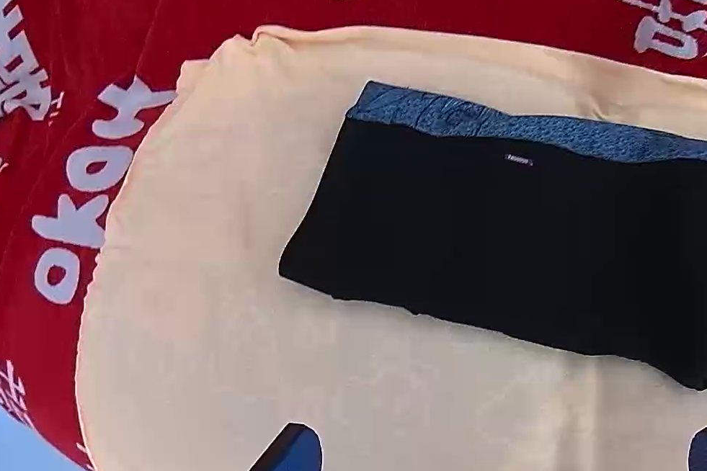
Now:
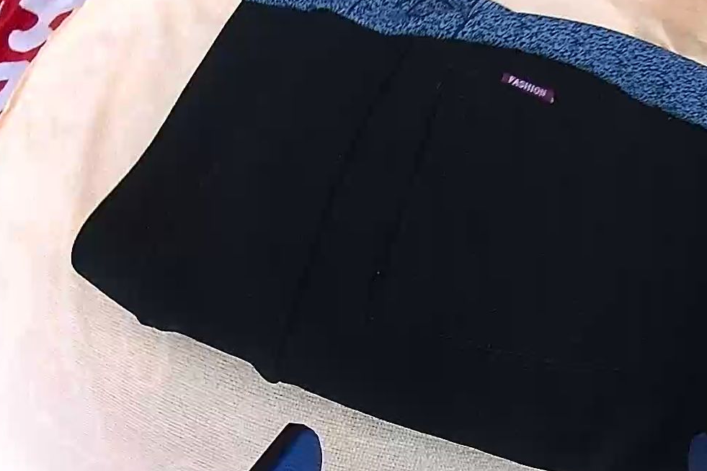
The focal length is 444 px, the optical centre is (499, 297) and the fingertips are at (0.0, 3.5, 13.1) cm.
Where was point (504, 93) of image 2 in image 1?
[507, 165]
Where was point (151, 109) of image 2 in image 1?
[293, 183]
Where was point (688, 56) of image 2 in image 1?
[609, 118]
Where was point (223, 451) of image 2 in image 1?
[377, 368]
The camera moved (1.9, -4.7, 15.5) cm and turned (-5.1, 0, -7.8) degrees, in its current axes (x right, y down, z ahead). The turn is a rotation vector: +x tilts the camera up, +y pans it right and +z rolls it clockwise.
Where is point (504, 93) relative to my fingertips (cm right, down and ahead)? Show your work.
In image 1: (507, 165)
Lens distortion: too large to triangulate
Depth by eye ≈ 16.2 cm
Right of the camera ≈ 0.2 cm
Down from the camera ≈ -8.0 cm
Offset = (right, down, depth) - fingertips = (0.2, -8.0, 16.2) - (0.0, 3.5, 13.1) = (0.2, -11.5, 3.1) cm
Between the fingers? no
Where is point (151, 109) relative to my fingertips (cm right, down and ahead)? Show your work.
In image 1: (293, 183)
Lens distortion: too large to triangulate
Depth by eye ≈ 16.6 cm
Right of the camera ≈ -18.5 cm
Down from the camera ≈ -10.0 cm
Offset = (right, down, depth) - fingertips = (-18.5, -10.0, 16.6) - (0.0, 3.5, 13.1) = (-18.5, -13.5, 3.5) cm
Between the fingers? no
